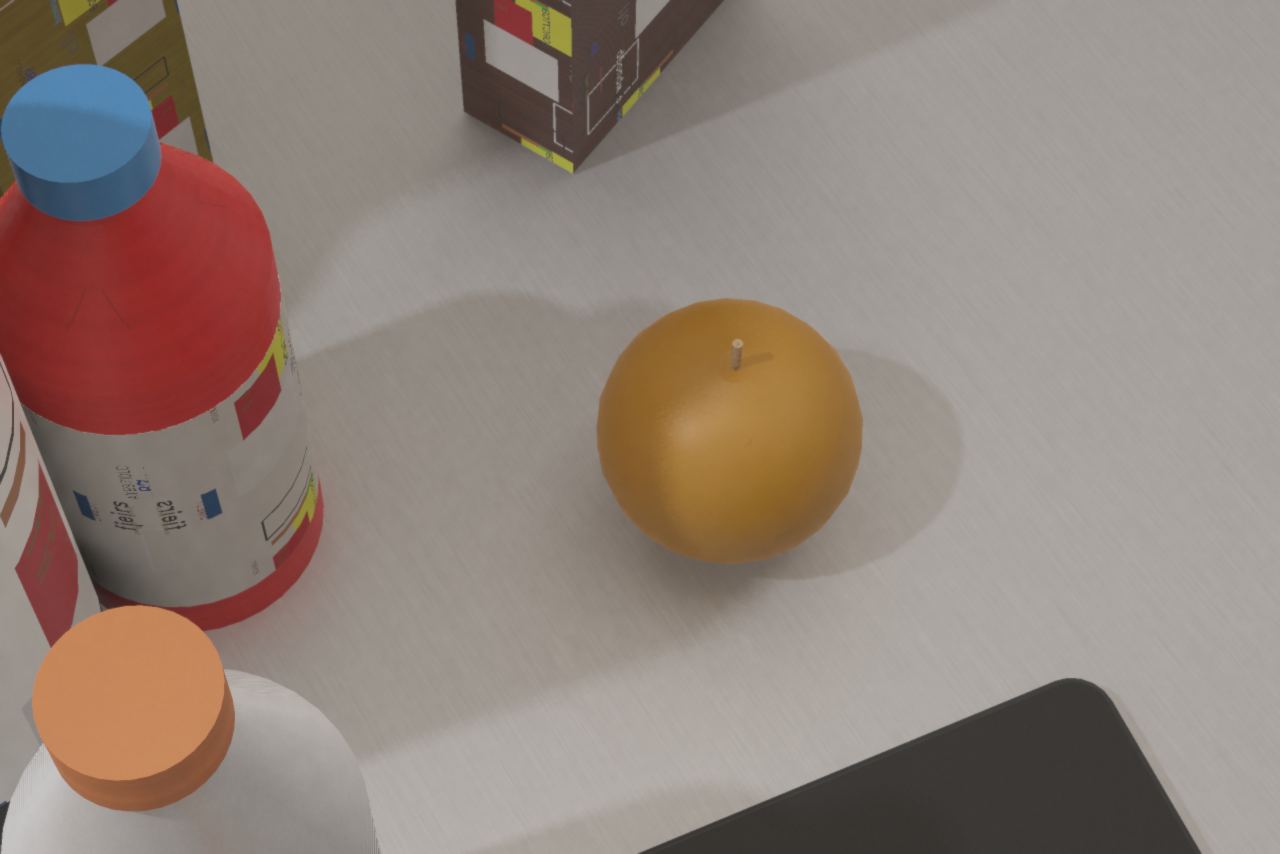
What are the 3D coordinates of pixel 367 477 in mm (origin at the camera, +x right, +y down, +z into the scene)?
(-72, 13, 632)

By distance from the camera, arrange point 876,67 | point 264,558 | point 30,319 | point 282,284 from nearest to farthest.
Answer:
point 30,319 → point 264,558 → point 282,284 → point 876,67

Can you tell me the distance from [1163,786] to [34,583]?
27.8cm

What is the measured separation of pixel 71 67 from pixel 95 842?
173 mm

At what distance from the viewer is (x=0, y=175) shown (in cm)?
60.3

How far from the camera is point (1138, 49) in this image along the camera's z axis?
711 millimetres

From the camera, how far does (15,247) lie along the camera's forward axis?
501mm

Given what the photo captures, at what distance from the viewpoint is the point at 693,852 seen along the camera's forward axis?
572 mm

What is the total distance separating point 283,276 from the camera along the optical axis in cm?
66.5

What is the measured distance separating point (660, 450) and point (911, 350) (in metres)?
0.108

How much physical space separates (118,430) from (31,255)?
0.148 ft

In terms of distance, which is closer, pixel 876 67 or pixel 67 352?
pixel 67 352

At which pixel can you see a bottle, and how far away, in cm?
(152, 355), 50.6 cm

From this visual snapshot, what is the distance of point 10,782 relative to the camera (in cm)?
53.6

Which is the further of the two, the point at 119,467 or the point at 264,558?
the point at 264,558

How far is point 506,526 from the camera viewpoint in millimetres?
626

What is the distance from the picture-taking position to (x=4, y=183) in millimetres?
607

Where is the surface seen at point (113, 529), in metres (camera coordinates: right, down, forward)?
(-0.124, 0.024, 0.563)
